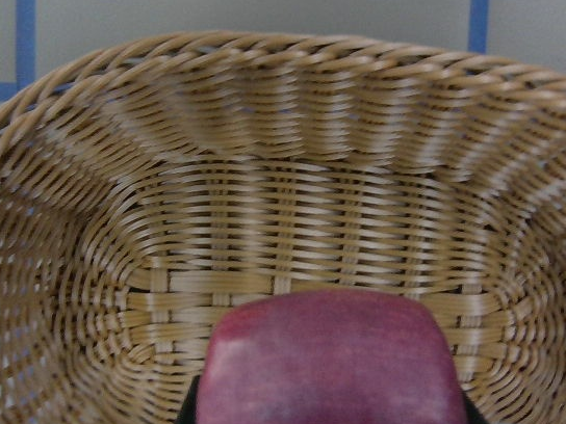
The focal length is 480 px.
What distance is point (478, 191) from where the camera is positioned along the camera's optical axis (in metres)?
0.253

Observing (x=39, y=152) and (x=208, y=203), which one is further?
(x=208, y=203)

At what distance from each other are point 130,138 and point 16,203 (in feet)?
0.183

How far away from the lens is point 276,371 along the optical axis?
0.403 ft

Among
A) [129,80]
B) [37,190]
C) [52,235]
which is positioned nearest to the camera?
[129,80]

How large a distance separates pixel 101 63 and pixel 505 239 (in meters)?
0.212

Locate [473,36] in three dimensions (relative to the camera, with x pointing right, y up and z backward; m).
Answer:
(0.102, 0.094, -0.260)

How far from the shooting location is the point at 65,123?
0.198 metres

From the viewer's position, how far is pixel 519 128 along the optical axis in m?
0.215

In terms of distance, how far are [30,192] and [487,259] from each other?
22.3cm

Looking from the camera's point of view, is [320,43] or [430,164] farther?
[430,164]

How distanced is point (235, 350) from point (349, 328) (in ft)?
0.102

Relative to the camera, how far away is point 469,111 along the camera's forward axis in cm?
21.2

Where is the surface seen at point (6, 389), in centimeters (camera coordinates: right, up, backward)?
(-12.8, -8.2, -22.1)

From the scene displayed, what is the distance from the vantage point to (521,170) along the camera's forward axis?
23.4cm

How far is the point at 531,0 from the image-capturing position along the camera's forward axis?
0.854ft

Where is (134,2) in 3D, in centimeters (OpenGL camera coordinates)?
(-7.7, 10.9, -25.3)

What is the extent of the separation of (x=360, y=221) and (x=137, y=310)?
0.123 meters

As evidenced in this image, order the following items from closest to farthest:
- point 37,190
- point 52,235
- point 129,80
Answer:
point 129,80 → point 37,190 → point 52,235

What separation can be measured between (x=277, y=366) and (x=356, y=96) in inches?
5.06

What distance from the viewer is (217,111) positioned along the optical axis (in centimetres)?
21.9

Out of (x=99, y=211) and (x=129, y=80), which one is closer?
(x=129, y=80)

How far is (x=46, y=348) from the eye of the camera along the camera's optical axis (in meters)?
0.241
